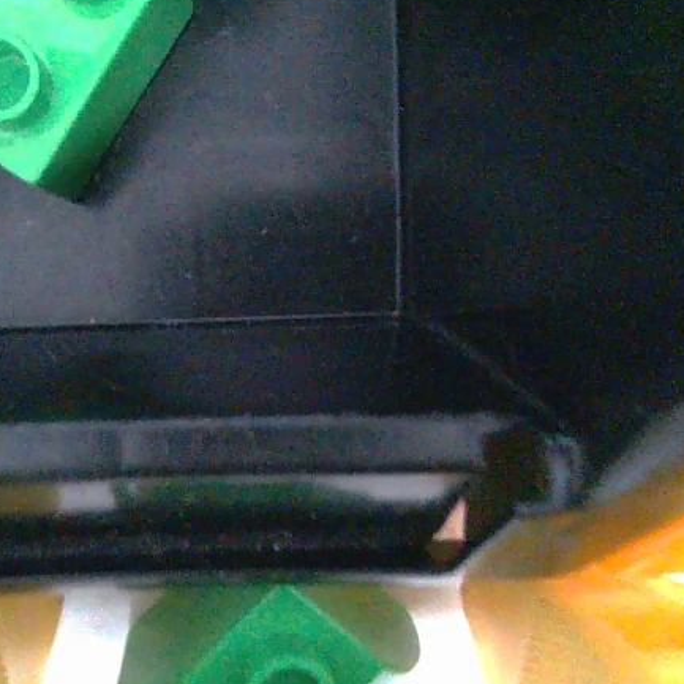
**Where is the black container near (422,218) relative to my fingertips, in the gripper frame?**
Right 0.021 m; up 0.050 m; forward 0.012 m

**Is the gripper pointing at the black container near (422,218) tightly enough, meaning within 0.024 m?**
No

